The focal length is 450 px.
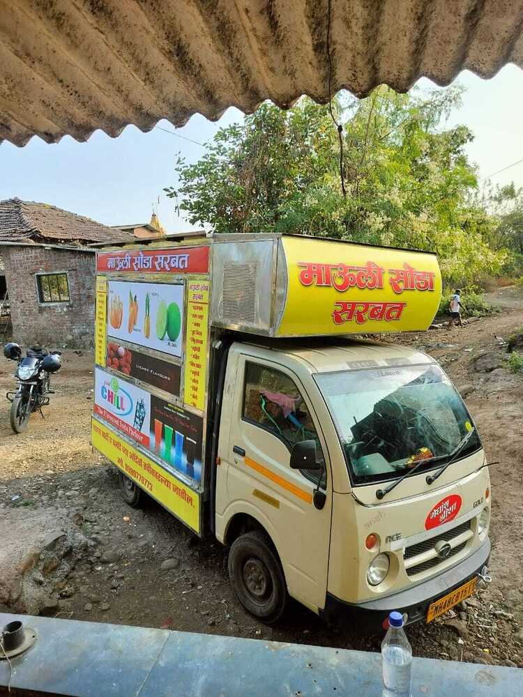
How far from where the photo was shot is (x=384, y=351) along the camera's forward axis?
344cm

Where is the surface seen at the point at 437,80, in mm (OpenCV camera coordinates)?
(835, -1271, 2150)

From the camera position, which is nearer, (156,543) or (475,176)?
(156,543)

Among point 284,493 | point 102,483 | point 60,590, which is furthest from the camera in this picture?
point 102,483

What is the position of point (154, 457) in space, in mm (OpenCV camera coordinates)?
(-1018, 1037, 4312)

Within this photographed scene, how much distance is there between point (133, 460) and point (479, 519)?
10.6ft

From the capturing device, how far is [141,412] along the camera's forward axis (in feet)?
14.9

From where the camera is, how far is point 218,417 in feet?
11.8

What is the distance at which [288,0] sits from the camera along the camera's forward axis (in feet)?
5.65

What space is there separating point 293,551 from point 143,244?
324cm

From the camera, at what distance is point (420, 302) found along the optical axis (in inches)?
141

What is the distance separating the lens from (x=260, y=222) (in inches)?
487

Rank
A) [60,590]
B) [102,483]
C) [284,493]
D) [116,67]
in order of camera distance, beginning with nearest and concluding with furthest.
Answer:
1. [116,67]
2. [284,493]
3. [60,590]
4. [102,483]

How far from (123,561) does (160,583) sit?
52cm

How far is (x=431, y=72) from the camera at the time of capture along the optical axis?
2104mm

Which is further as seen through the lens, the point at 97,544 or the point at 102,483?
the point at 102,483

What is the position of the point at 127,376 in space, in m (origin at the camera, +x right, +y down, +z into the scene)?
(-1.41, 0.30, 4.80)

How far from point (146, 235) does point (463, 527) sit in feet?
91.3

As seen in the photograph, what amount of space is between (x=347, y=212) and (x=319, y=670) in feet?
36.3

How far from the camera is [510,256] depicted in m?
28.1

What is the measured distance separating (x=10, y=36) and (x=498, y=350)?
1145cm

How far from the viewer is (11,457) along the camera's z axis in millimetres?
6406

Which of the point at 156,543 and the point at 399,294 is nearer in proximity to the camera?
the point at 399,294
